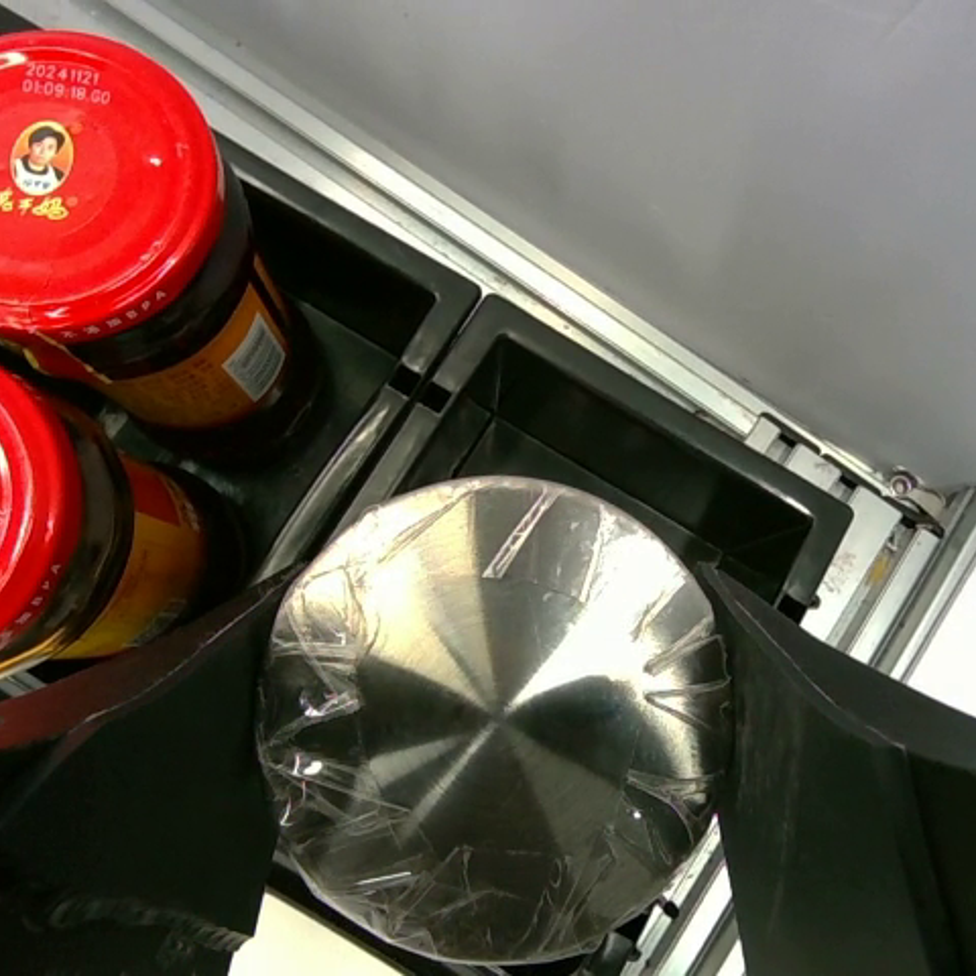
Taken left-right from the claw, the tray at pixel <602, 438> is located 1.0 inches to the right.
The lateral shift required before the jaws line up with the red-capped bottle at pixel <53, 184> is 3.6 inches to the left.
From the end effector fingertips to the silver-lidded bottle at pixel <501, 712> it is 1.7 inches.
The z-distance from the camera to the silver-lid bottle at pixel <501, 814> is 4.3 inches.
In camera coordinates, the tray at pixel <602, 438> has a depth of 9.8 inches.
Moving straight along its axis, the tool tip reaches the level of the red-capped bottle at pixel <53, 184> after 2.6 inches.
